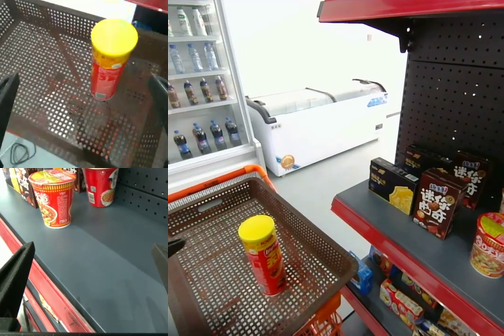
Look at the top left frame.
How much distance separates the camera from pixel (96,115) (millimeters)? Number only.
472

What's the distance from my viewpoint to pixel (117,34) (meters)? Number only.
0.301

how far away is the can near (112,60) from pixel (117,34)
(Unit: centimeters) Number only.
4.6

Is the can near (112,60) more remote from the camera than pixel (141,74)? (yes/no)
no

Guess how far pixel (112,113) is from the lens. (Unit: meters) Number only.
0.471

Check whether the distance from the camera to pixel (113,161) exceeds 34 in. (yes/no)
no

